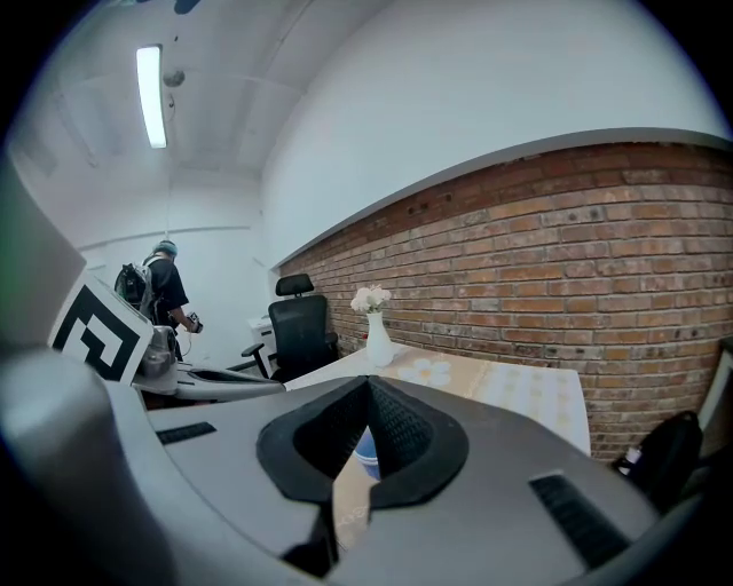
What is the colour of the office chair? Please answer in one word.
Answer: Black
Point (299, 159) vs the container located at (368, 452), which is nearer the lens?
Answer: the container located at (368, 452)
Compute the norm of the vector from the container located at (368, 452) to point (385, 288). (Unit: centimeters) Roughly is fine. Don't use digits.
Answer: eighty-three centimetres
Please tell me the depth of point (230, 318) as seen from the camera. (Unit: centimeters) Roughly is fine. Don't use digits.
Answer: two hundred fifteen centimetres
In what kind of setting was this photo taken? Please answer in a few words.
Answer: An indoor room with a partly brick wall
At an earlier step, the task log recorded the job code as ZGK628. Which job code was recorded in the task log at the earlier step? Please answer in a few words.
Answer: Job code ZGK628
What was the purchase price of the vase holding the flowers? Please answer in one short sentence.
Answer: The price of the vase cannot be determined from the photo.
